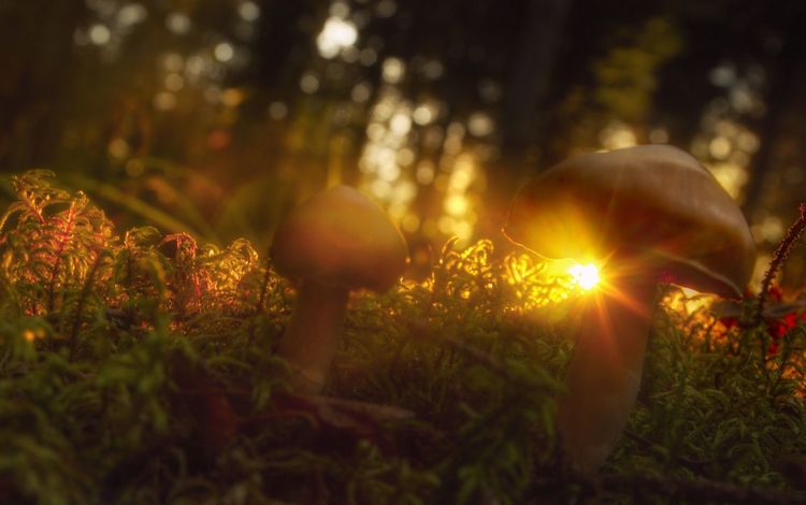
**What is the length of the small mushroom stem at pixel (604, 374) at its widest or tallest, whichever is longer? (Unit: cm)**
Around 4.8 cm, longest side.

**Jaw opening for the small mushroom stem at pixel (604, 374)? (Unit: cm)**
Just about 1.8 cm.

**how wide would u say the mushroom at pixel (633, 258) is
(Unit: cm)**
My estimate is 5.7 cm.

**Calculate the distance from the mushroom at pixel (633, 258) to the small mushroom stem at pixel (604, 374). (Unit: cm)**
3.0 cm or so.

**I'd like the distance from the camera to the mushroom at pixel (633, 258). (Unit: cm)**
About 20.9 cm from the camera.

